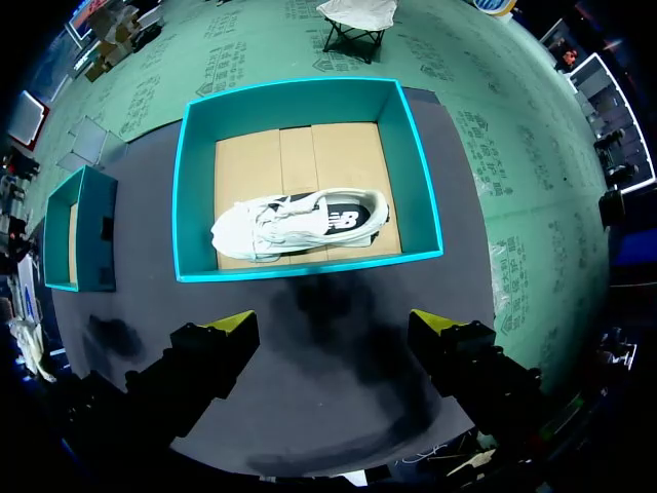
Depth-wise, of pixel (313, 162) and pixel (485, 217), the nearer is pixel (313, 162).
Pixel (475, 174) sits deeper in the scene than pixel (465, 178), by eighty-eight centimetres.
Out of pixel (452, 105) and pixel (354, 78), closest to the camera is pixel (354, 78).
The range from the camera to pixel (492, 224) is one hundred twenty-eight centimetres.
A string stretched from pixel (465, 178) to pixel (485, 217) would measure one hundred fourteen centimetres.
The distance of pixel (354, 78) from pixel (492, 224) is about one hundred fifty-one centimetres.
